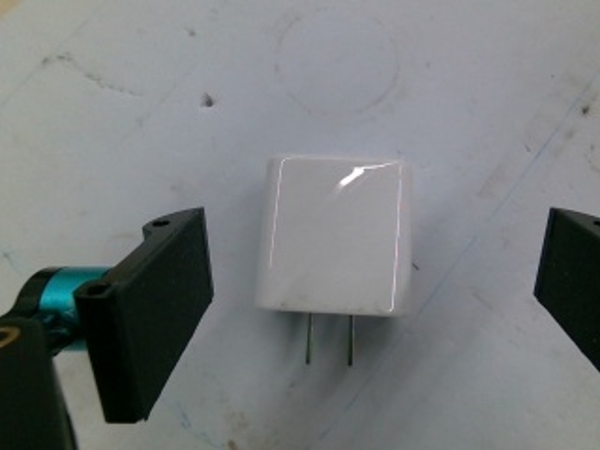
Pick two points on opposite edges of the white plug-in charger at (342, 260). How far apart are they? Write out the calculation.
Actual size ≈ 4.5 cm
Edge pixels: (261, 255), (411, 265)
Size in the image = sqrt((411 - 261)^2 + (265 - 255)^2) = 150 px
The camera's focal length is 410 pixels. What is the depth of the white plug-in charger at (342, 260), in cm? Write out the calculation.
Depth = focal length * actual size / size in the image = 410 * 4.5 / 150 = 12.3 cm
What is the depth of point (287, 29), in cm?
16.7
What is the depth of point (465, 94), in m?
0.162
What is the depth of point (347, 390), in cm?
13.7
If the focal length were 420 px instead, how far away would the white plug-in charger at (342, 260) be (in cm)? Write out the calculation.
Depth = focal length * actual size / size in the image = 420 * 4.5 / 150 = 12.6 cm
